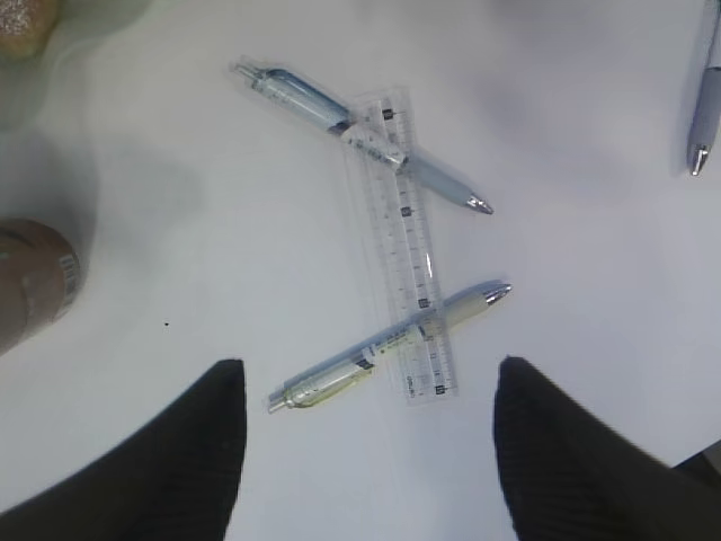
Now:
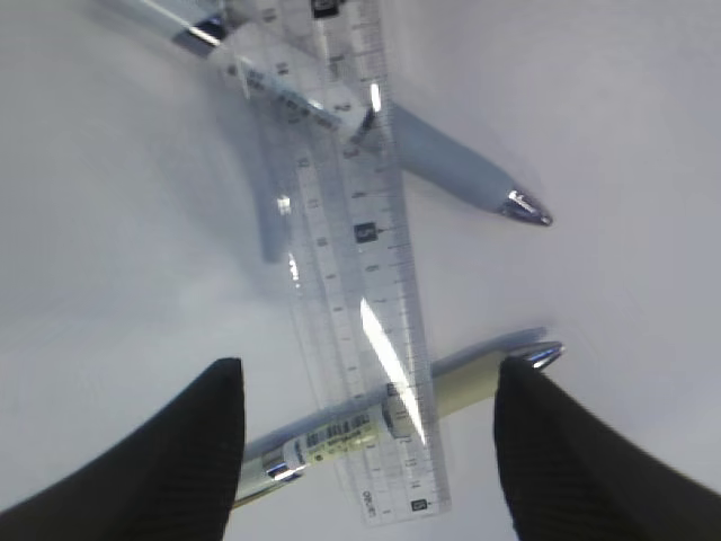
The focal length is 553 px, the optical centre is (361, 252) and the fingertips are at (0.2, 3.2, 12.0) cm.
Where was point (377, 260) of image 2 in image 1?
[412, 226]
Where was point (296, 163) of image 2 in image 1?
[375, 178]
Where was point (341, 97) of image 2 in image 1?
[394, 150]
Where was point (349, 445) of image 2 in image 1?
[399, 341]
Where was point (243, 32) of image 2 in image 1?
[356, 125]
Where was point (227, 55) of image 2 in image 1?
[349, 135]
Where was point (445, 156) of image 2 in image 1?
[439, 176]
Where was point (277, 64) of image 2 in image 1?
[369, 137]
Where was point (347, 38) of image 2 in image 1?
[396, 127]
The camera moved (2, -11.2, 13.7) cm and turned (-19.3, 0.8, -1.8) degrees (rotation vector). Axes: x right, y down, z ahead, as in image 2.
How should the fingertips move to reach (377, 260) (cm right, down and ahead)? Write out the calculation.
Same point in image 1: (412, 226)
Lens distortion: small
Corrected for the turn = (412, 226) rotated by (19.3, -0.8, 1.8) degrees = (412, 31)
Disparity in y = 31 - 260 = -229 px
Pixels from centre = 31 - 252 = -221 px
Depth = (focal length · move down - pixels from centre · move ahead) / disparity = (553 · (-11.2) - (-221) · 13.7) / (-229) = (-6193.6 - (-3027.7)) / (-229) = -3165.9 / (-229) = 13.8 cm
Right of the camera = (x - centre x) · depth / focal length = (377 - 361) · 13.8 / 553 = 0.4 cm
Down from the camera = (y - centre y) · depth / focal length = (260 - 252) · 13.8 / 553 = 0.2 cm
Offset = (right, down, depth) - fingertips = (0.4, 0.2, 13.8) - (0.2, 3.2, 12.0) = (0.2, -3.0, 1.8) cm
Is that point where the fingertips would close? no
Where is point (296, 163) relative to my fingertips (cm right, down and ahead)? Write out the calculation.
Same point in image 1: (375, 178)
Lens distortion: small
Corrected for the turn = (375, 178) rotated by (19.3, -0.8, 1.8) degrees = (374, -28)
Disparity in y = -28 - 163 = -191 px
Pixels from centre = -28 - 252 = -280 px
Depth = (focal length · move down - pixels from centre · move ahead) / disparity = (553 · (-11.2) - (-280) · 13.7) / (-191) = (-6193.6 - (-3836)) / (-191) = -2357.6 / (-191) = 12.3 cm
Right of the camera = (x - centre x) · depth / focal length = (296 - 361) · 12.3 / 553 = -1.4 cm
Down from the camera = (y - centre y) · depth / focal length = (163 - 252) · 12.3 / 553 = -2.0 cm
Offset = (right, down, depth) - fingertips = (-1.4, -2.0, 12.3) - (0.2, 3.2, 12.0) = (-1.6, -5.2, 0.3) cm
Is that point where the fingertips would close? no
